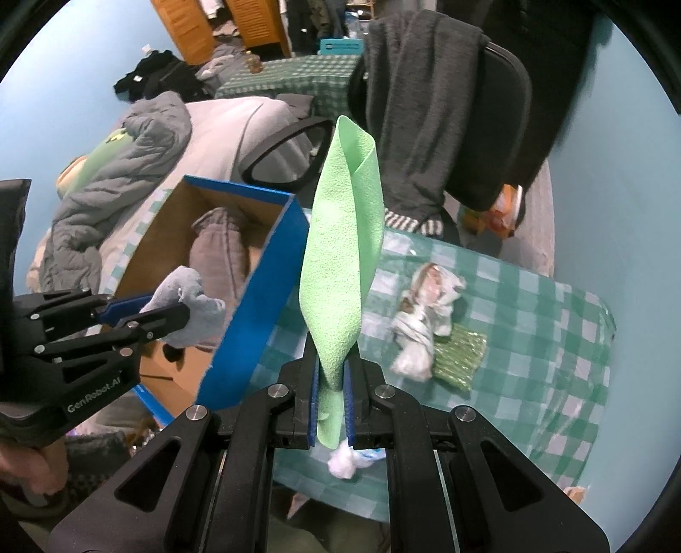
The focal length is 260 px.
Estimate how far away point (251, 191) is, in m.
0.319
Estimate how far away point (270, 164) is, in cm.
113.8
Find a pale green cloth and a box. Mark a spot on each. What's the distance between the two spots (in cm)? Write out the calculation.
Pale green cloth: at (346, 223), depth ≈ 10.3 cm
Box: at (213, 381), depth ≈ 24.6 cm
Gap in the image plane ≈ 18.6 cm
Depth gap = 24.6 - 10.3 = 14.3 cm
Distance = sqrt(gap in the image plane^2 + depth gap^2) = sqrt(18.6^2 + 14.3^2) = 23.5 cm
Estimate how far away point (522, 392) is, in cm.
25.4
